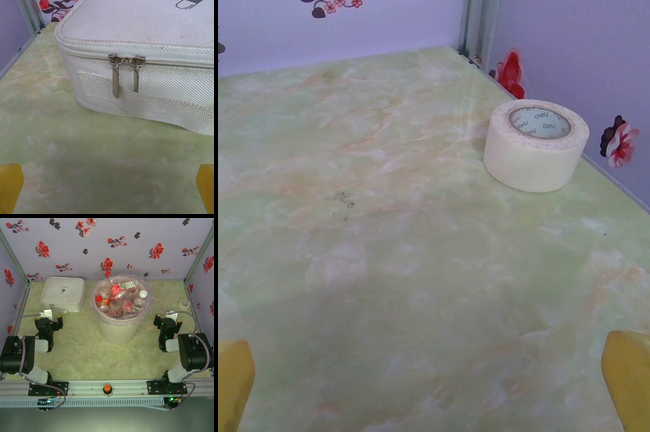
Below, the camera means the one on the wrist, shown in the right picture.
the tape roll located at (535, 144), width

Around 6.4 cm across.

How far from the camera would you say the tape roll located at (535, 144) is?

I'd say 22.5 cm.

